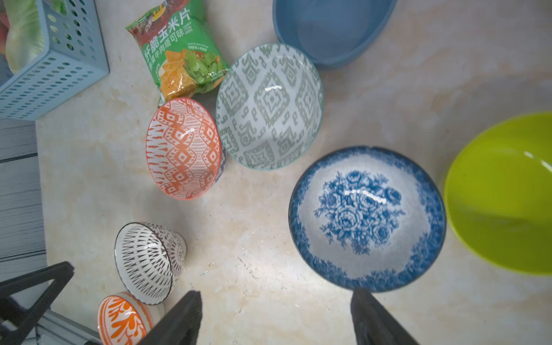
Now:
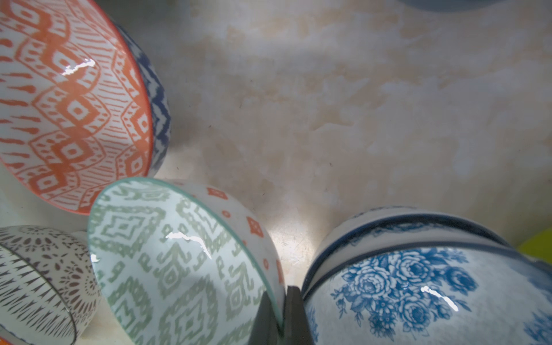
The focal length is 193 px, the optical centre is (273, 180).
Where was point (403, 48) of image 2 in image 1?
[332, 86]
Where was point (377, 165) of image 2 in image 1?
[338, 147]
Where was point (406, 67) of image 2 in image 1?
[337, 93]
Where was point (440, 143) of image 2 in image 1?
[370, 126]
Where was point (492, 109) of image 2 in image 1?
[391, 101]
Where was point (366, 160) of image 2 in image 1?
[331, 146]
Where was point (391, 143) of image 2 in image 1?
[342, 133]
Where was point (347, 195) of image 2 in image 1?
hidden
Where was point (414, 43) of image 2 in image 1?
[337, 82]
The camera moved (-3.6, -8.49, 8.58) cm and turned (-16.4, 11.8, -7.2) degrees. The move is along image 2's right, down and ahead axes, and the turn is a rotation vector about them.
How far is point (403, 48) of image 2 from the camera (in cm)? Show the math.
Same point in image 1: (332, 86)
Lens distortion: small, but non-square pixels can throw off triangulation
Depth ≈ 11.6 cm
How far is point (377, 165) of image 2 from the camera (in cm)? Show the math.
Same point in image 1: (338, 147)
Lens distortion: small
Without the rotation = (338, 147) rotated by (16.4, -11.8, 7.2) degrees = (307, 95)
Parallax in x = 307 − 377 = -70 px
Pixels from centre = 307 − 273 = 34 px
Depth = (focal length × move right − pixels from centre × move ahead) / parallax = (193 × (-3.6) − 34 × 8.58) / (-70) = (-694.8 − 291.72) / (-70) = -986.52 / (-70) = 14.1 cm
